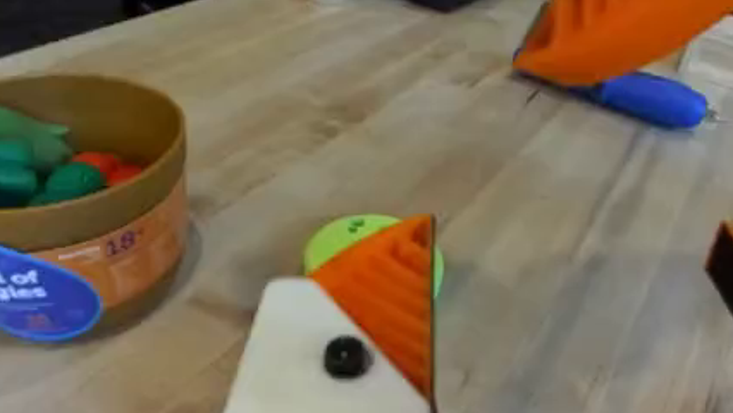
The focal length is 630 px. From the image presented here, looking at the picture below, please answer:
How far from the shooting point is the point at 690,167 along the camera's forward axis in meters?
0.56

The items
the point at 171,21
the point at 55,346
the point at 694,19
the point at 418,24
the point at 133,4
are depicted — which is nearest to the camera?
the point at 694,19

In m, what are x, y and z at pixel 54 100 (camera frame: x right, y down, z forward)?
(-0.189, -0.064, 0.402)

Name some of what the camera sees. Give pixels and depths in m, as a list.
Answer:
- bucket [69,267]: 0.312 m

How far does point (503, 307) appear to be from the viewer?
399 millimetres

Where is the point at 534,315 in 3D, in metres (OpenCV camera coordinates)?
(0.108, 0.070, 0.394)

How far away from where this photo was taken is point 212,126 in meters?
0.56

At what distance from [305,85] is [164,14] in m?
0.22

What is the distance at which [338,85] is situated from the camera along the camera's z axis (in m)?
0.64

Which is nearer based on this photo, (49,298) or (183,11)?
(49,298)

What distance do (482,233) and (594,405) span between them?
0.16 m

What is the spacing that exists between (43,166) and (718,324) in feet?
1.40

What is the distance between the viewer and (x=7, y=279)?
0.31 m

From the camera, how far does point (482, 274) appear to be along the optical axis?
0.42 metres

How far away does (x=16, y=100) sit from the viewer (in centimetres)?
39.3

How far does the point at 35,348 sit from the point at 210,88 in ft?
1.05

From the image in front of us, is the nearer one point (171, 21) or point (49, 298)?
point (49, 298)

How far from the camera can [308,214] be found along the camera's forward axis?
0.47m
